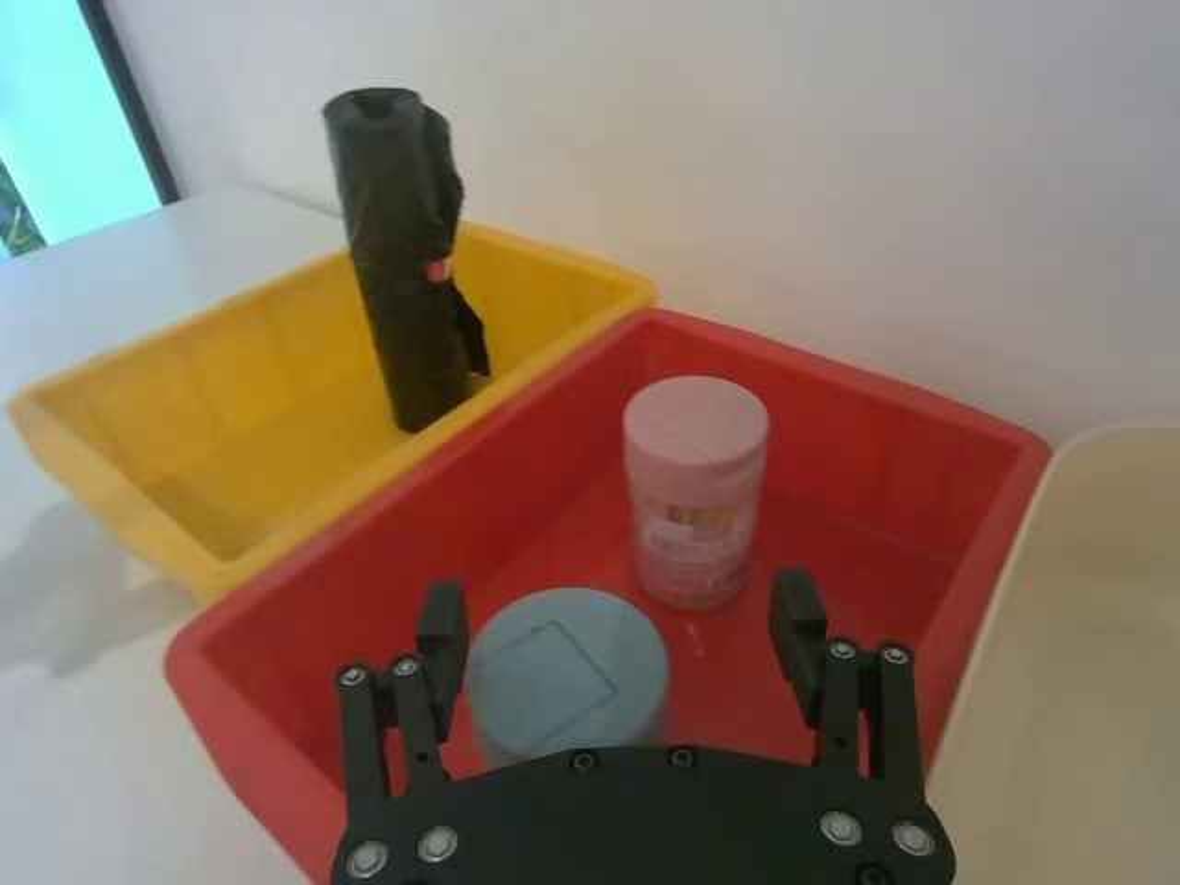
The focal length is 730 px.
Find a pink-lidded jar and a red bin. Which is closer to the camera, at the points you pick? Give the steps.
Pink-lidded jar: at (697, 483), depth ≈ 23.7 cm
Red bin: at (885, 498), depth ≈ 29.4 cm
Depths: 23.7 < 29.4
Closer: pink-lidded jar
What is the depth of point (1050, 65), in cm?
27.3
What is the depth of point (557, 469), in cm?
31.3
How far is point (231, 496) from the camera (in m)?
0.349
